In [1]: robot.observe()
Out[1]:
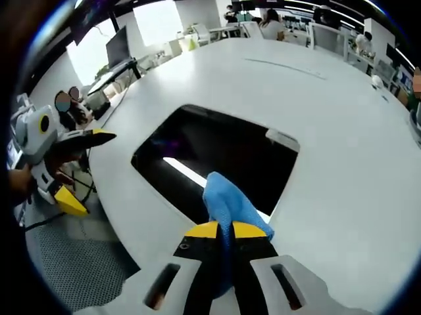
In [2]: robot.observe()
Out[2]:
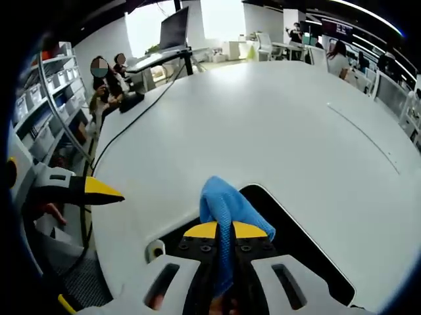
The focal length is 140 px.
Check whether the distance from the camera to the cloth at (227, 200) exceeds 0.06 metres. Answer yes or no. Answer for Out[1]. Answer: yes
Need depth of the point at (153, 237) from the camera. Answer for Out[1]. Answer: 0.14 metres
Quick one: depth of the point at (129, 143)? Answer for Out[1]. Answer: 0.24 metres
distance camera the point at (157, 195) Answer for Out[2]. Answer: 0.17 metres
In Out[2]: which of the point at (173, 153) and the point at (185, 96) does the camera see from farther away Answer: the point at (185, 96)
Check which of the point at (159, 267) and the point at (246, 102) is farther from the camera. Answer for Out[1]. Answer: the point at (246, 102)
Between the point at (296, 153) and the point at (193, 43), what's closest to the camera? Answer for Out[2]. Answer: the point at (296, 153)
